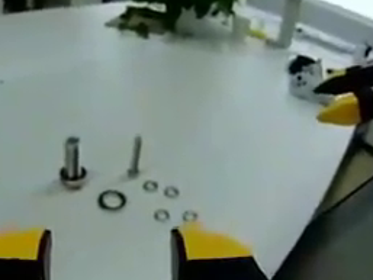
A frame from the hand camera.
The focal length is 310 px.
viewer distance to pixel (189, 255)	9.2 cm
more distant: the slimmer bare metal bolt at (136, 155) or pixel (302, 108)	pixel (302, 108)
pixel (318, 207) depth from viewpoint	44.4 cm
